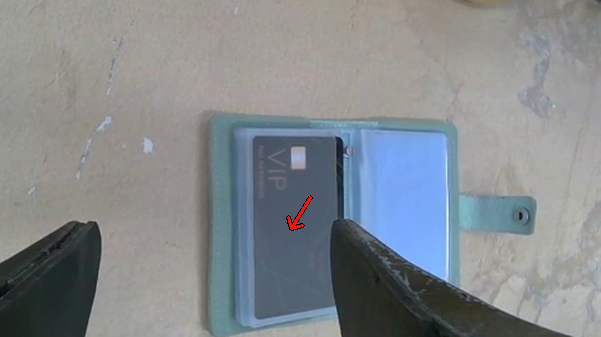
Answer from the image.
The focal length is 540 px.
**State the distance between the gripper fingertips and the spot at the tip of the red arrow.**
Around 118 millimeters.

